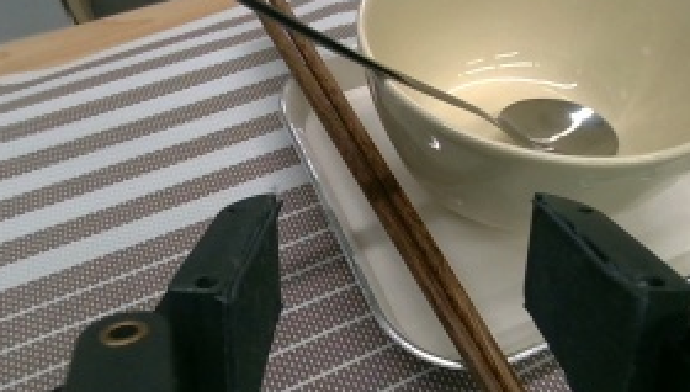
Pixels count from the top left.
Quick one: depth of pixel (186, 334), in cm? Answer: 7.6 cm.
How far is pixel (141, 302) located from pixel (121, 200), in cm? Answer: 4.9 cm.
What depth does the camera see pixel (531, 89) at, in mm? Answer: 221 mm.
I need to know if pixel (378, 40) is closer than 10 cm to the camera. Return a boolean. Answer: False
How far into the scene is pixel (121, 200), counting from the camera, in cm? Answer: 21.6 cm.
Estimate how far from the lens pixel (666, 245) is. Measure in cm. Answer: 18.8 cm.
